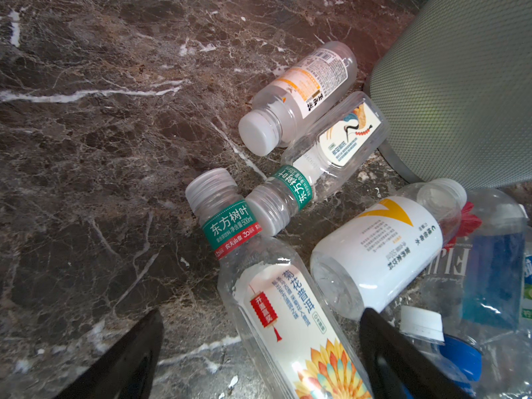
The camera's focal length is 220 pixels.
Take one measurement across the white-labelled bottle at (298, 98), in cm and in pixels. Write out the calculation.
Physical size ~ 15.1 cm
Edges: (243, 141), (354, 57)
Size in the image = sqrt((354 - 243)**2 + (141 - 57)**2) = 139 px
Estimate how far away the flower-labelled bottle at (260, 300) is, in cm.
14.8
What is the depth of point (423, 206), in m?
0.214
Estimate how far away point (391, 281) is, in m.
0.165
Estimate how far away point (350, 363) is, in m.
0.146
